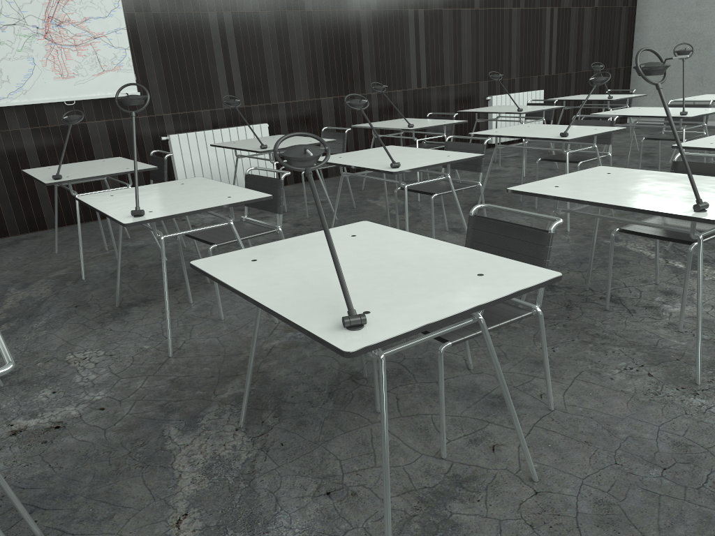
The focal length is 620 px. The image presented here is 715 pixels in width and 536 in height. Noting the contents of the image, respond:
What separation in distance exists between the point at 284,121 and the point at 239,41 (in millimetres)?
916

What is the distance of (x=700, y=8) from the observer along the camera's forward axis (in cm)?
895

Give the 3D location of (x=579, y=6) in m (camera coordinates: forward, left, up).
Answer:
(8.93, -3.20, 3.77)

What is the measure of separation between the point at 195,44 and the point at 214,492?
197 inches

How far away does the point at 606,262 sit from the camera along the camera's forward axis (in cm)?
368

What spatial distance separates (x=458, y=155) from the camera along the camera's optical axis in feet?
12.3

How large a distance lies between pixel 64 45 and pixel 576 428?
5.03 m

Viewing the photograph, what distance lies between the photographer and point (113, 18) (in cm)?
533

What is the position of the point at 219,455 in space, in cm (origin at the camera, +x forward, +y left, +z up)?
(210, 47, -64)

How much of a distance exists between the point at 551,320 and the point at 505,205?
2.45 metres

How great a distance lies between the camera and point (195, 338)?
3019 millimetres

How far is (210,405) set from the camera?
2411 mm

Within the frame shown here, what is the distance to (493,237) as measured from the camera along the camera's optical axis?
2175 mm

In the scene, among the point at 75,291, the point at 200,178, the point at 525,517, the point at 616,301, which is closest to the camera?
the point at 525,517

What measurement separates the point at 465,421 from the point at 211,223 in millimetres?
3647

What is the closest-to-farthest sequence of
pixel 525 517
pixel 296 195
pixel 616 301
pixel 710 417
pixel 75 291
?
1. pixel 525 517
2. pixel 710 417
3. pixel 616 301
4. pixel 75 291
5. pixel 296 195

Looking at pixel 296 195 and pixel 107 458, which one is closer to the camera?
pixel 107 458

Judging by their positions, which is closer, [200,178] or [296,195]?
[200,178]

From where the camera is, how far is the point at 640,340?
268 centimetres

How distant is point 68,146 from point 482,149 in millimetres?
3648

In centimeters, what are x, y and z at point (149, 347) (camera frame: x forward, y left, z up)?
(296, 100, -38)

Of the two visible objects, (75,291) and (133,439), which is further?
(75,291)

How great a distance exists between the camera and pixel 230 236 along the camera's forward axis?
3227 mm
